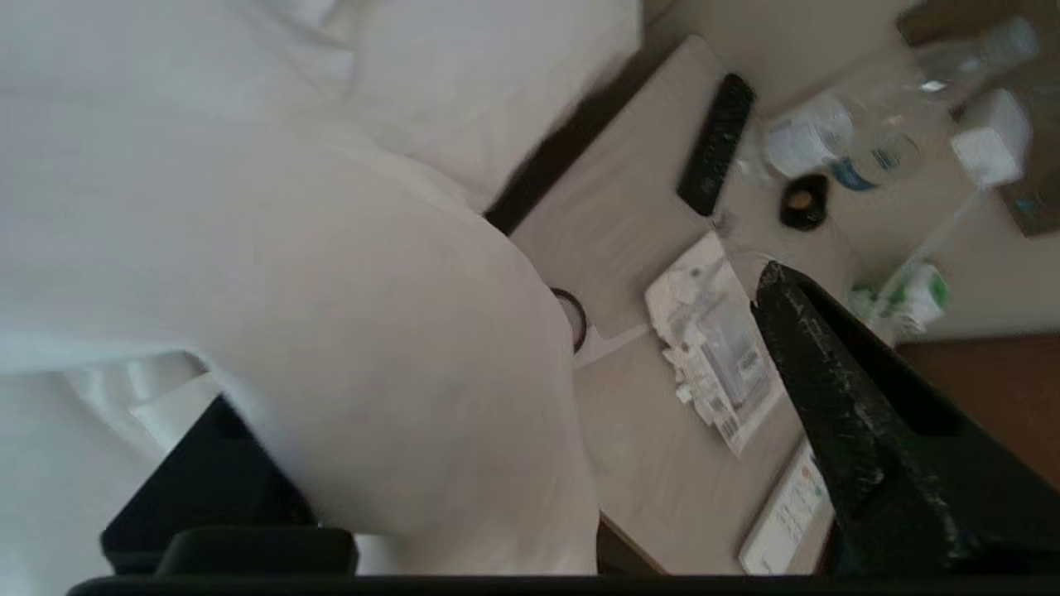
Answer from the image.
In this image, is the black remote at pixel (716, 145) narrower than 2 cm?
Nope
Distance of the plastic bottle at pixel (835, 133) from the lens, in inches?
I'd say 19.5 in.
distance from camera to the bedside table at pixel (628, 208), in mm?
483 mm from the camera.
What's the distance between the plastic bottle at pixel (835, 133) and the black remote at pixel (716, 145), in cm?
Best guess: 10.7 cm.
